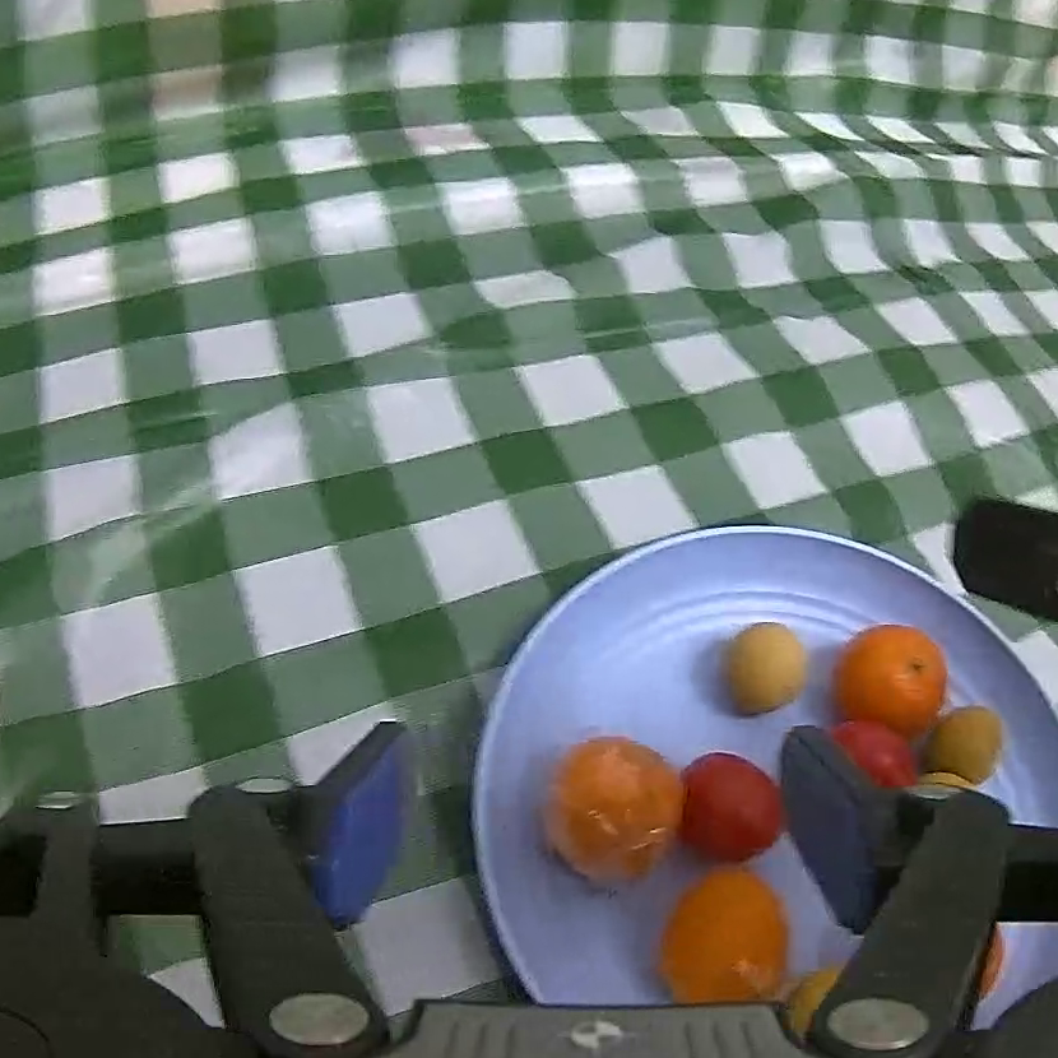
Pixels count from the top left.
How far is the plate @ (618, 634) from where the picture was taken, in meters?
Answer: Around 0.288 meters
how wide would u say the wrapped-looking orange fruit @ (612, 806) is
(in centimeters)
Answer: Around 3.6 centimeters
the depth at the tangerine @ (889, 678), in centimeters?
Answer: Around 27.6 centimeters
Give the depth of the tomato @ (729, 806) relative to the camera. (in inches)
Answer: Around 9.7 inches
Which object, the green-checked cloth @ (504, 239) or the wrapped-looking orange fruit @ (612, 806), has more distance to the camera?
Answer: The green-checked cloth
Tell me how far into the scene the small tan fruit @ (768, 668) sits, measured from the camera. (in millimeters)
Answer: Around 276 millimeters
